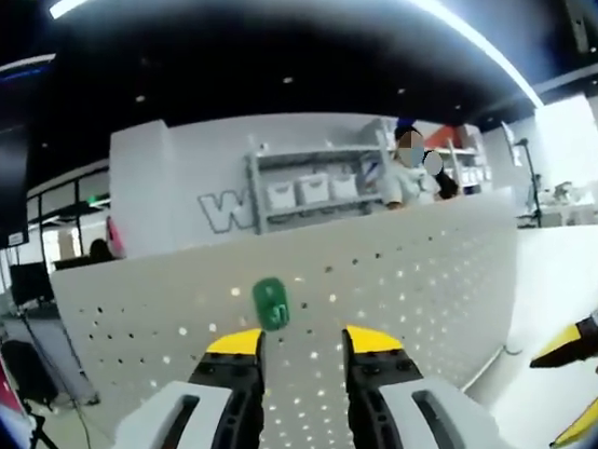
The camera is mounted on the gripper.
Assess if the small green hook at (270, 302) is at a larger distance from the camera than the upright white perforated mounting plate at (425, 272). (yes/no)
No.
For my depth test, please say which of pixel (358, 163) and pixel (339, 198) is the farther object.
pixel (358, 163)
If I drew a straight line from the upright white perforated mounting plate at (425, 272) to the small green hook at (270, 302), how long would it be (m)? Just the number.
0.17
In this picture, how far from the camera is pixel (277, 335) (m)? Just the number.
0.17
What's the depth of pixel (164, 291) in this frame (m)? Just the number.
0.15
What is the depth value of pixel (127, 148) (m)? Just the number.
2.08
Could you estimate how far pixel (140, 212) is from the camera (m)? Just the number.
2.11
